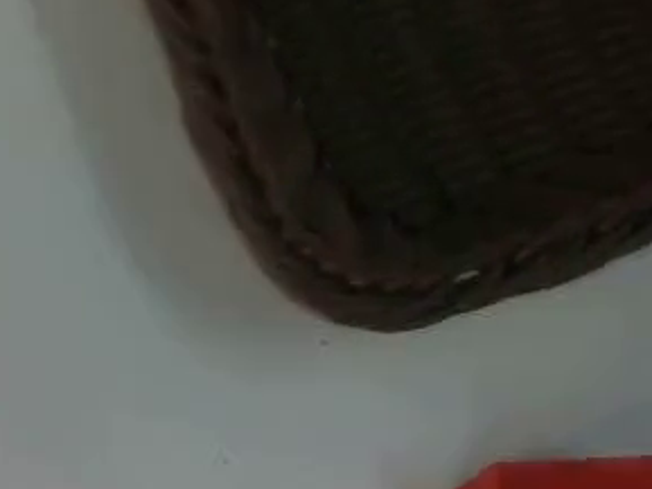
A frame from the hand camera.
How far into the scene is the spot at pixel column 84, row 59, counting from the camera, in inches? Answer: 16.0 in, roughly.
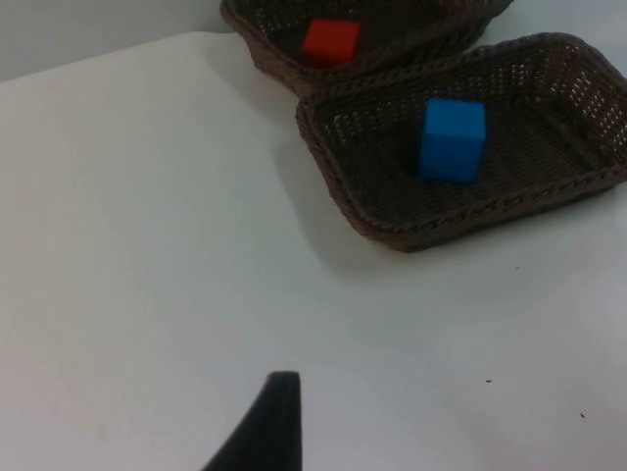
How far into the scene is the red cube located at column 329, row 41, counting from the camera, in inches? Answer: 23.4 in, roughly.
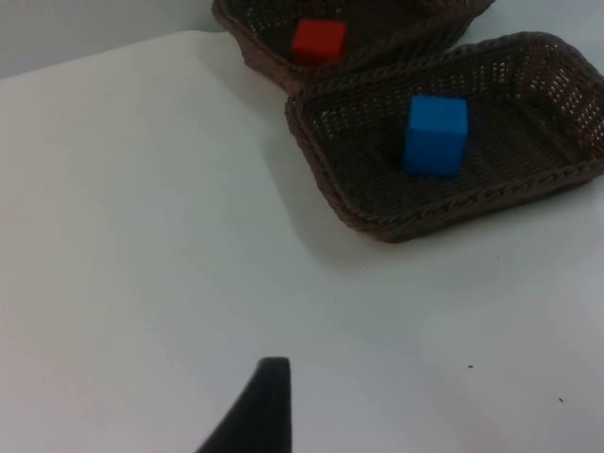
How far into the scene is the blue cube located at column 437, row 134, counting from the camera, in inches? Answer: 19.8 in, roughly.
